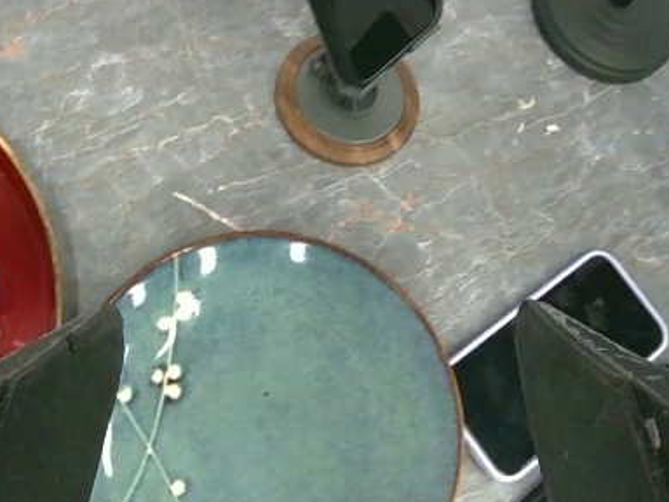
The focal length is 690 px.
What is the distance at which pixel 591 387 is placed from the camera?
0.108 meters

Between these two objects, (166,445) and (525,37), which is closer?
(166,445)

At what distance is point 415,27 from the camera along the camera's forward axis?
367 millimetres

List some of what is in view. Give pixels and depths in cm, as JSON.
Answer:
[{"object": "blue-green plate", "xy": [283, 389], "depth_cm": 37.6}, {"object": "red tray", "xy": [4, 215], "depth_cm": 37.1}]

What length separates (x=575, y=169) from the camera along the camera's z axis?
460mm

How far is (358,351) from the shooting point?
1.268ft

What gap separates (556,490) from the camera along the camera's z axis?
0.126 m

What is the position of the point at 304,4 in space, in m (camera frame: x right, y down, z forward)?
(-0.020, -0.165, 0.451)

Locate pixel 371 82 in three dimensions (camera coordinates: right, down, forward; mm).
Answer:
(20, -89, 359)

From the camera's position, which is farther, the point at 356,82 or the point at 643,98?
the point at 643,98

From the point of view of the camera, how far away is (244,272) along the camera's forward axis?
14.91 inches

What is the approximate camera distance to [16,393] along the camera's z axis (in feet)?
0.321

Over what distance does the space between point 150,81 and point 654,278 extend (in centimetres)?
34.7

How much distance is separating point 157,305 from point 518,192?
23.9 cm

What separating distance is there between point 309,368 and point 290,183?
113 millimetres

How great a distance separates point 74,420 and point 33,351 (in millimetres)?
16

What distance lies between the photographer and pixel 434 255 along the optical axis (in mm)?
424

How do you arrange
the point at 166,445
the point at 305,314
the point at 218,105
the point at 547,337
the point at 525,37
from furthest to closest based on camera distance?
the point at 525,37
the point at 218,105
the point at 305,314
the point at 166,445
the point at 547,337
